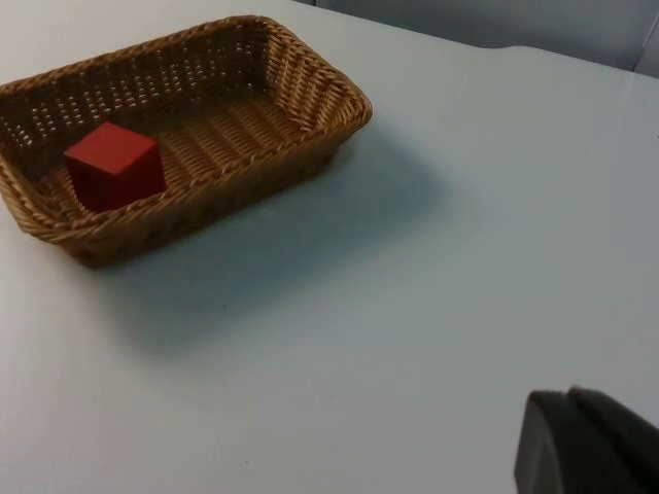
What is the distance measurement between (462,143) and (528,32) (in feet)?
0.797

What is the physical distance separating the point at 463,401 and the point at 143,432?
0.205m

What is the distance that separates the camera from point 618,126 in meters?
0.645

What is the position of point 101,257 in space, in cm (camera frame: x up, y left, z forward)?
(0.5, 16.4, 45.7)

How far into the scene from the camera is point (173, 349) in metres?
0.428

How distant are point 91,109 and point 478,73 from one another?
40.4cm

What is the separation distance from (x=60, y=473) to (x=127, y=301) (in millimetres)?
129

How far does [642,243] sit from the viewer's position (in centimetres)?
53.1

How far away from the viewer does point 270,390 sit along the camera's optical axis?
412 mm

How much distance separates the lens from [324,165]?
55.7 cm

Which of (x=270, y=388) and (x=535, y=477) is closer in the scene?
(x=535, y=477)

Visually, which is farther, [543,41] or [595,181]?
[543,41]

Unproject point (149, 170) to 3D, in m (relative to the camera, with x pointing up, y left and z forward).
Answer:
(0.072, 0.135, 0.476)

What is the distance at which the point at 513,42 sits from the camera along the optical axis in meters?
0.768

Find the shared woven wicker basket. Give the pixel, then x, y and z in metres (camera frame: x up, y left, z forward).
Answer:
[319,87], at (0.160, 0.008, 0.567)

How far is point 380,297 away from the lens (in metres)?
0.471

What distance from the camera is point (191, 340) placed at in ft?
1.425

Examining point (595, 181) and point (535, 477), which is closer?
point (535, 477)
